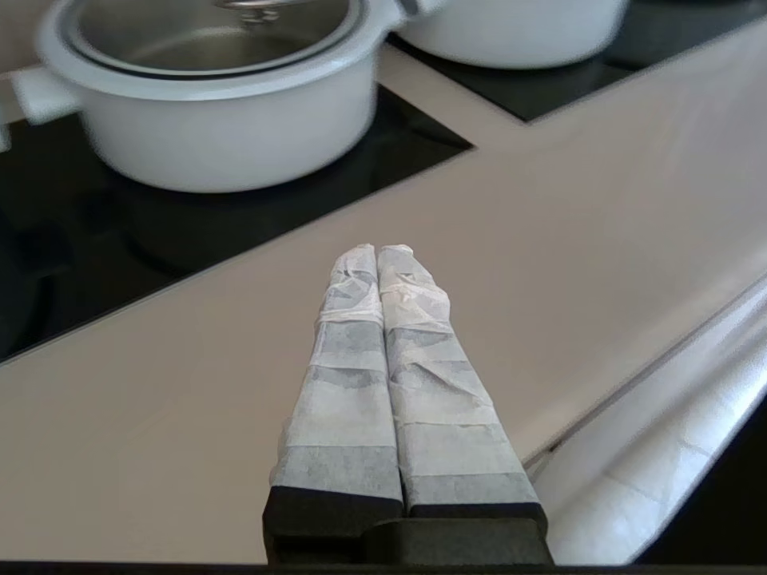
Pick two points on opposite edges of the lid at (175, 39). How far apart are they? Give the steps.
Real span ≈ 24.6 cm
Edges: (66, 39), (340, 39)
Apparent span = 340 - 66 = 274 px
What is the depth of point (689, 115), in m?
0.607
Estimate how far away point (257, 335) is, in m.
0.398
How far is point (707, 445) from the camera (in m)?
0.355
